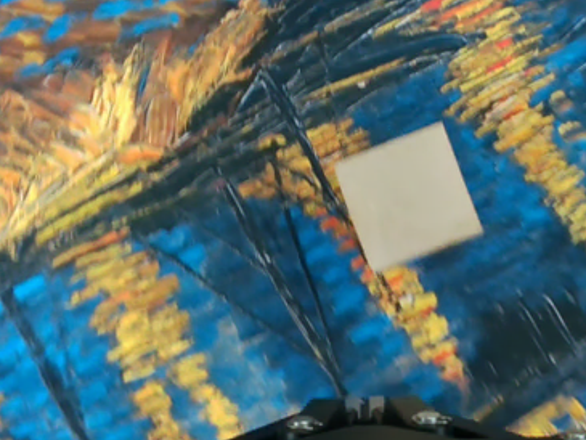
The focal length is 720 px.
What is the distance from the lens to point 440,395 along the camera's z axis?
414mm

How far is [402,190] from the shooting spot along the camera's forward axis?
0.36 meters

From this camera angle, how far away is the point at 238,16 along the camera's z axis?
1.409ft

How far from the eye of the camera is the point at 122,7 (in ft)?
1.44

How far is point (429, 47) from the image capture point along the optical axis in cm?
41.4

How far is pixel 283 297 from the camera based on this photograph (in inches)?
16.75

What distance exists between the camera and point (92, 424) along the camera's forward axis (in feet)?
1.45

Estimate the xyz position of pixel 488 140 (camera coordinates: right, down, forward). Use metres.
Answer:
(0.113, -0.046, 0.410)

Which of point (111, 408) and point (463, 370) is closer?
point (463, 370)

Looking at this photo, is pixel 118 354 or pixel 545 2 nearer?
pixel 545 2

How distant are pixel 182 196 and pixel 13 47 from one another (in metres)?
0.13

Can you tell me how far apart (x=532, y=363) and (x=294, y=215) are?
0.532 ft

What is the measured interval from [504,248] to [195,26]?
0.22 m

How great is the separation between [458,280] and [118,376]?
0.680ft

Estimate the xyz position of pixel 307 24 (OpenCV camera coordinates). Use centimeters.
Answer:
(0.9, -11.3, 42.4)

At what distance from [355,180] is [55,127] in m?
0.19

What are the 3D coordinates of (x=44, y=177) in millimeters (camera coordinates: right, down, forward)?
(-145, -25, 446)

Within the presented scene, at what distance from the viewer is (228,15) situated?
0.43 metres

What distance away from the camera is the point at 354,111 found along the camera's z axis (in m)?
0.42

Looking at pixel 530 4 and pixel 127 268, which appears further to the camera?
pixel 127 268

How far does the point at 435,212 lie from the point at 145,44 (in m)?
0.20
